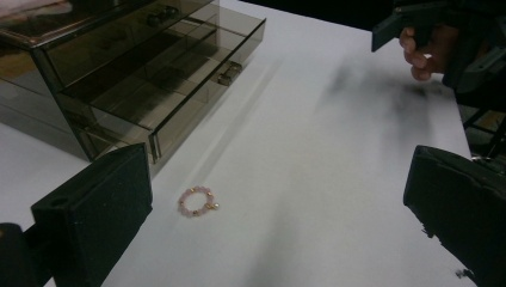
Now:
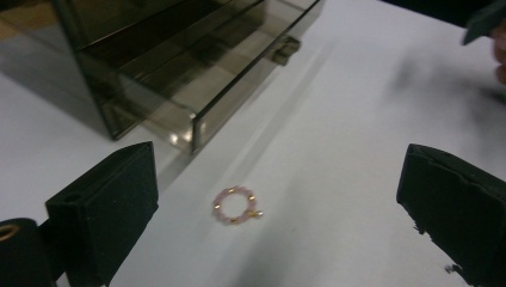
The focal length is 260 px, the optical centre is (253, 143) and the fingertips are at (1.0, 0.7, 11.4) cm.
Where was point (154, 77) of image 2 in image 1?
[122, 106]
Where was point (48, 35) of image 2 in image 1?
[27, 82]
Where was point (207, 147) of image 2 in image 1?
[172, 158]
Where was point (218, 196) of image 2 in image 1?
[183, 195]
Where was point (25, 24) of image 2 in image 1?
[2, 74]
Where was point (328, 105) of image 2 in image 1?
[275, 113]
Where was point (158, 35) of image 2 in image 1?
[122, 72]
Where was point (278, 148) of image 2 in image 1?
[232, 153]
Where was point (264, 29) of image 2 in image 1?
[216, 56]
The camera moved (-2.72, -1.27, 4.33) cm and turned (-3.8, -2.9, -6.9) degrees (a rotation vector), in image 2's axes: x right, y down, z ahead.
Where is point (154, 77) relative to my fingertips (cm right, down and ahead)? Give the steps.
Match in image 1: (122, 106)
Lens distortion: small, but the shift is too small to rely on once the turn is undone
Estimated depth ≈ 19.0 cm
Right of the camera = (x − centre x) × depth ÷ focal length = (154 − 253) × 19.0 ÷ 260 = -7.2 cm
Down from the camera = (y − centre y) × depth ÷ focal length = (77 − 143) × 19.0 ÷ 260 = -4.8 cm
Offset = (right, down, depth) − fingertips = (-7.2, -4.8, 19.0) − (1.0, 0.7, 11.4) = (-8.2, -5.5, 7.6) cm
If I closed now, would that point be between the fingertips? no
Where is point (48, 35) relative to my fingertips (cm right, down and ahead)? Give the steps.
Match in image 1: (27, 82)
Lens distortion: small
Without the rotation = (27, 82) rotated by (3.8, 2.9, 6.9) degrees = (54, 41)
Parallax in x = 54 − 48 = 6 px, too small to triangulate
Estimated depth ≈ 13.0 cm
Right of the camera ≈ -10.4 cm
Down from the camera ≈ -5.5 cm
Offset = (right, down, depth) − fingertips = (-10.4, -5.5, 13.0) − (1.0, 0.7, 11.4) = (-11.4, -6.2, 1.6) cm
If I closed now, would that point be between the fingertips? no
